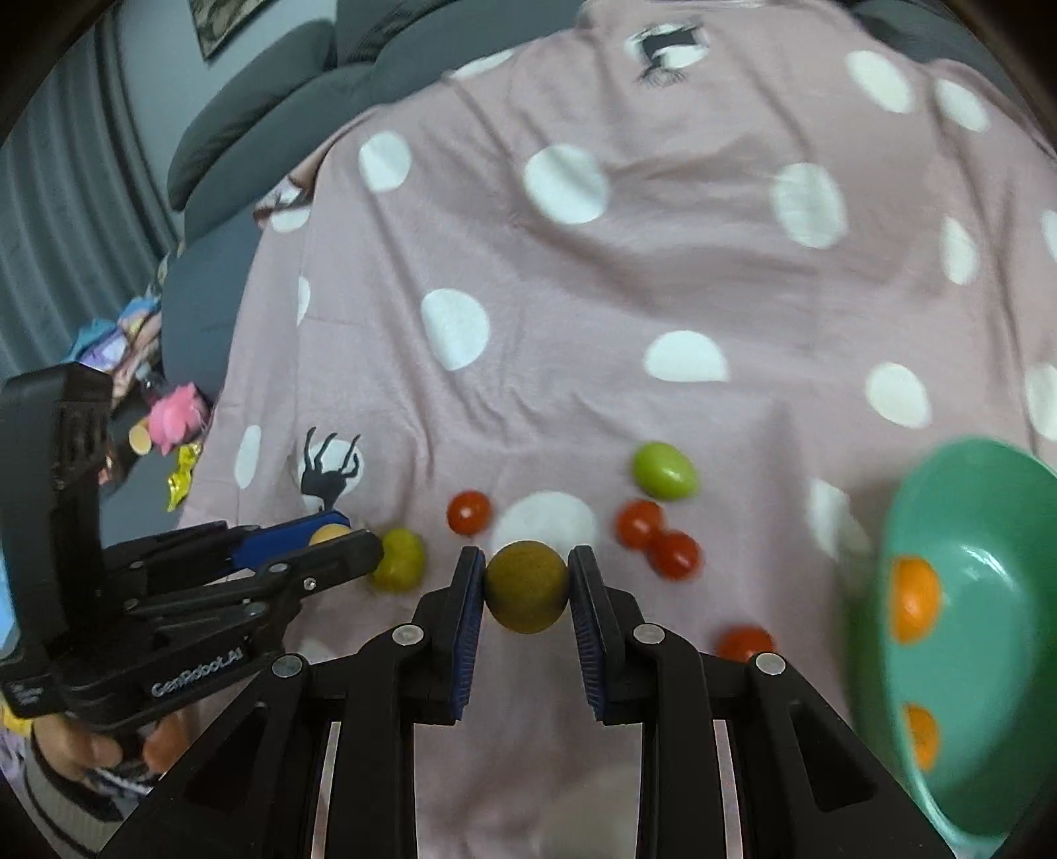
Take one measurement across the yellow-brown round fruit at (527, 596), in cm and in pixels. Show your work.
True span ~ 2.7 cm
Edge pixels: (527, 540), (527, 634)
Apparent span = 634 - 540 = 94 px
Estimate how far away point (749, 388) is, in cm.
25.8
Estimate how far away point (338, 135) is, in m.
0.319
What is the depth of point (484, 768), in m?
0.146
